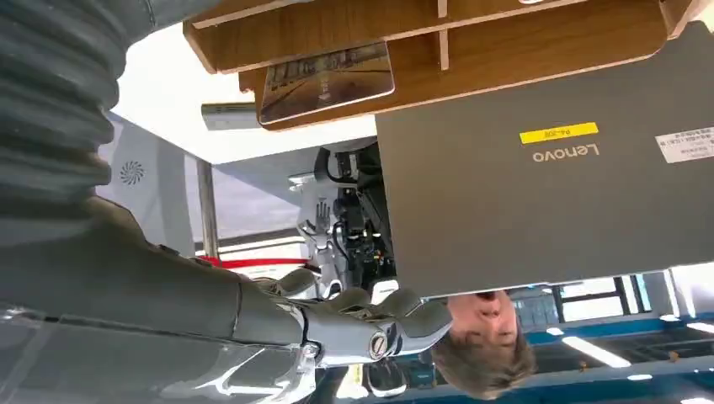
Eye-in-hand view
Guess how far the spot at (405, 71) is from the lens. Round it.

0.18 m

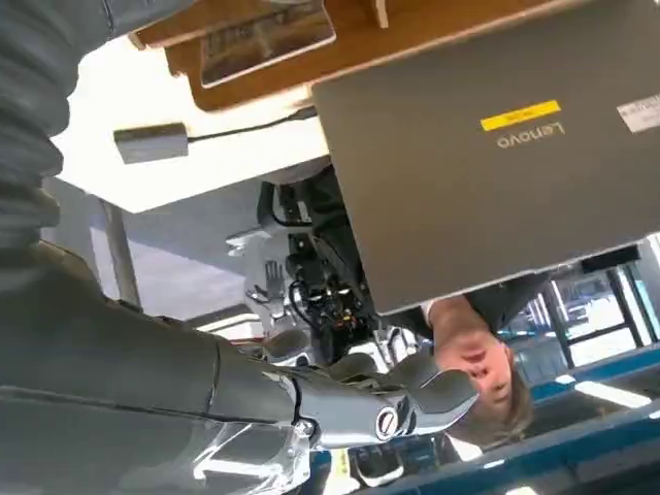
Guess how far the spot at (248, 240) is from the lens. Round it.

3.85 m

